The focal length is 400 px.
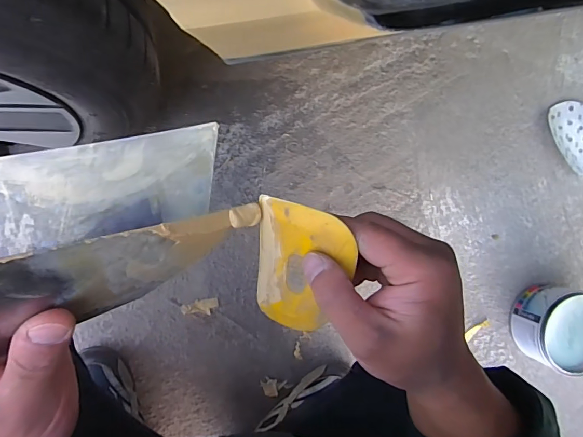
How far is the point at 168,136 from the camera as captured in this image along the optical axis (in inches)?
9.05

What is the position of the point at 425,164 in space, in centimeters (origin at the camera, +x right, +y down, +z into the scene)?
(25.3, -10.2, 73.5)

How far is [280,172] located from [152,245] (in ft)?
1.732

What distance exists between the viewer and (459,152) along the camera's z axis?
0.745 meters

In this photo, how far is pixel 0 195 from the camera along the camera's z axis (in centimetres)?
22.6

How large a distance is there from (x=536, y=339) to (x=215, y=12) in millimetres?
742

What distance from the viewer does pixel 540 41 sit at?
2.466 feet

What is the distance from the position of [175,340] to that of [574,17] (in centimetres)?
97.3

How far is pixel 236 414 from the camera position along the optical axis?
0.729 metres

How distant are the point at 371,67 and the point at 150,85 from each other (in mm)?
453

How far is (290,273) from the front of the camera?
10.52 inches

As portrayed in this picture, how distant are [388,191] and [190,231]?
22.67 inches

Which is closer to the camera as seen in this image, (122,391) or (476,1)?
(476,1)

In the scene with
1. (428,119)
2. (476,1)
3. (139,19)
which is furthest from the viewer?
(428,119)

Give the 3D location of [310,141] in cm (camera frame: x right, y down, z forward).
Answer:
(3.6, -13.9, 72.1)

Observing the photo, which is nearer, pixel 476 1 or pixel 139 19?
pixel 139 19

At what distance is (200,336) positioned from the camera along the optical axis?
0.713 meters

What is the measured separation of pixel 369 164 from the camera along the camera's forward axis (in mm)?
731

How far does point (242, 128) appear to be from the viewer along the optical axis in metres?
0.712

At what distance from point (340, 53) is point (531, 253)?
1.781 feet

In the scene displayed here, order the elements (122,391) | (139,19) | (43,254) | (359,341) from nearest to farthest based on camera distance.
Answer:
(43,254) → (359,341) → (139,19) → (122,391)

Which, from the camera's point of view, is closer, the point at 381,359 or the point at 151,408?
the point at 381,359

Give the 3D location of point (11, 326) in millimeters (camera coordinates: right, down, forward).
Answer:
(-129, 50, 190)
